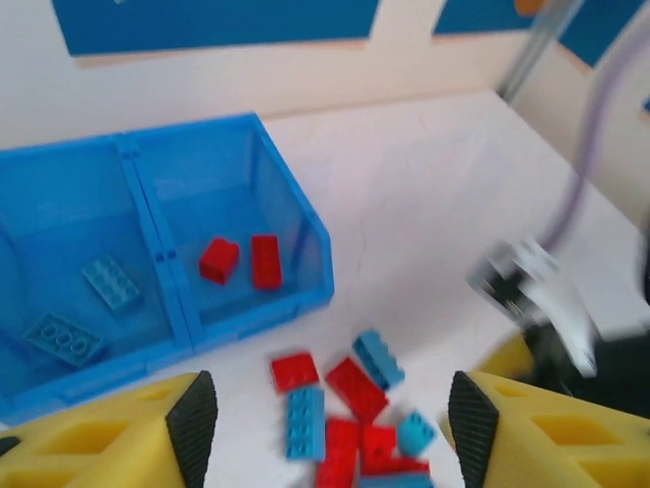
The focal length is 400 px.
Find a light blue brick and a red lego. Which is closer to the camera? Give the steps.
Light blue brick: at (306, 402), depth ≈ 38.1 cm
Red lego: at (217, 263), depth ≈ 44.4 cm
Depths: 38.1 < 44.4
Closer: light blue brick
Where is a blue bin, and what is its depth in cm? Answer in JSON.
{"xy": [215, 177], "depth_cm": 52.7}
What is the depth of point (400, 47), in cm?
67.0
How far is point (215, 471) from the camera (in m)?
0.36
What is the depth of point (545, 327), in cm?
26.6
